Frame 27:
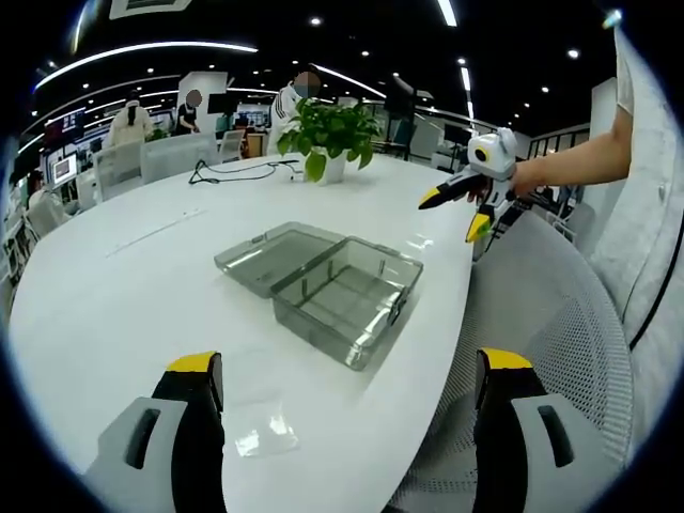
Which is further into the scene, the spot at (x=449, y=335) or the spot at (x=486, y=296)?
The spot at (x=486, y=296)
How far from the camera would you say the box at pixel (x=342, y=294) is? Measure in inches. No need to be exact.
11 in
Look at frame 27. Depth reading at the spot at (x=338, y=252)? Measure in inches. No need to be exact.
12 in
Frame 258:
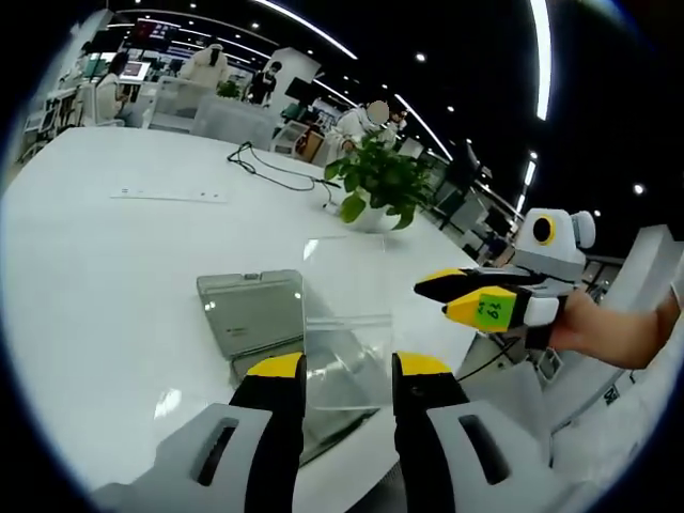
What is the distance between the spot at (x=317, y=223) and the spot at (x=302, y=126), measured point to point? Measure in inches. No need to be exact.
100 in
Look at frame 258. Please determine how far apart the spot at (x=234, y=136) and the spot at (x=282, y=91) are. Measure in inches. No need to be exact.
174 in
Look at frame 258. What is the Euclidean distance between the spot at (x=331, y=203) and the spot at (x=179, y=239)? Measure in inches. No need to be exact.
21 in
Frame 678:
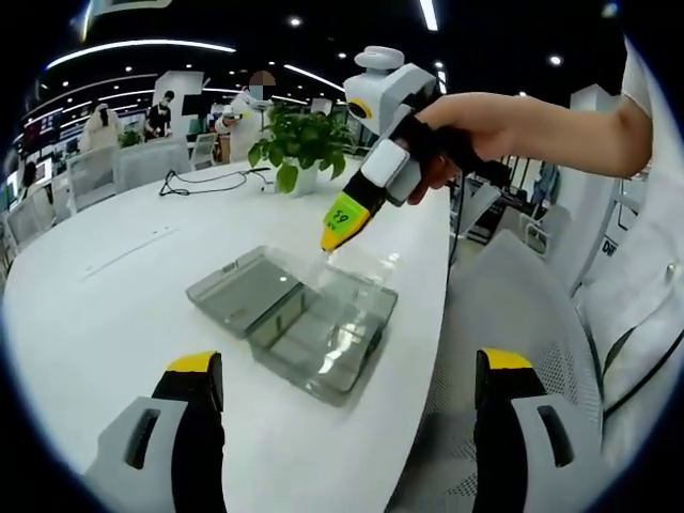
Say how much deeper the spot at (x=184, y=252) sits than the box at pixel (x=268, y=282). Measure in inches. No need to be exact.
2 in
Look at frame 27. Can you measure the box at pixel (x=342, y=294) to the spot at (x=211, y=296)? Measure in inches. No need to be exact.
7 in
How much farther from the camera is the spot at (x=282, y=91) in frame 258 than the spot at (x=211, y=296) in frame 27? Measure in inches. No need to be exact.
146 in
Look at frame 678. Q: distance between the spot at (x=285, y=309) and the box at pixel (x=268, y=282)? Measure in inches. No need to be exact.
2 in
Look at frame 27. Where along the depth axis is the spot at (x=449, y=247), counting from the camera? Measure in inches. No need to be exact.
17 in
